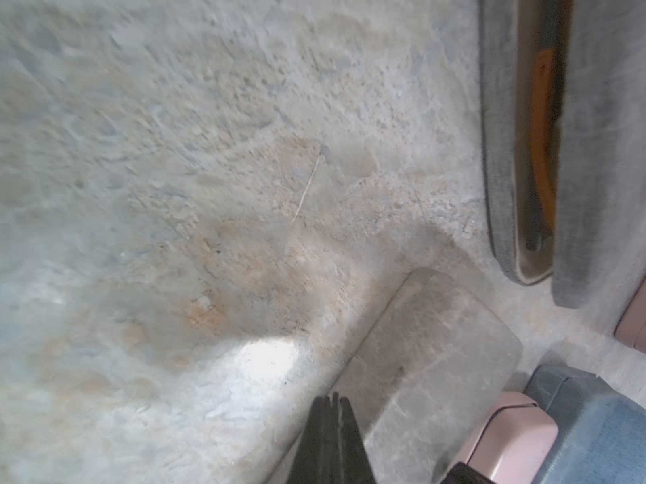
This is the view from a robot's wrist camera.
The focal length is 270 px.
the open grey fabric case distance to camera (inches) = 4.1
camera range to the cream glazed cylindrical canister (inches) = Not in view
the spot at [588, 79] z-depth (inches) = 3.0
